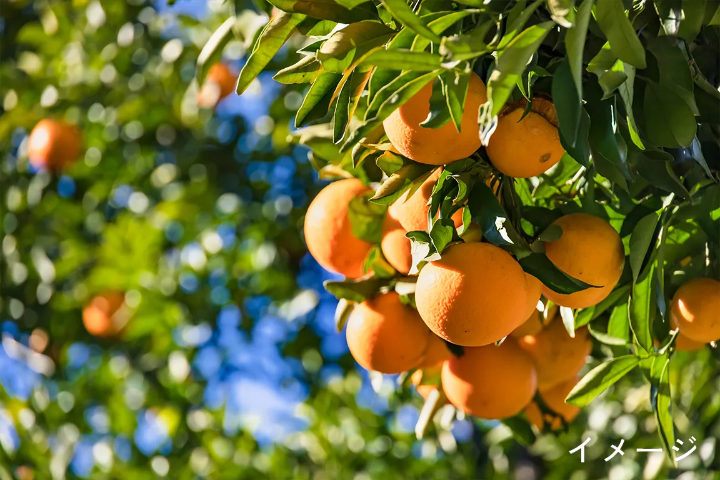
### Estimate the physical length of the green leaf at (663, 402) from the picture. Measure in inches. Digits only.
3.3

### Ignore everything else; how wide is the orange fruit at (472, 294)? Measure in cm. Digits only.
7.8

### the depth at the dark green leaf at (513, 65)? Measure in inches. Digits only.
30.7

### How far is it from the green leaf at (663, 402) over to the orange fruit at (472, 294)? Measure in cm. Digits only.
20.8

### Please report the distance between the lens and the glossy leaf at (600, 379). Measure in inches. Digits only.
38.7

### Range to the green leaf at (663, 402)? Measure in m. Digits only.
0.980

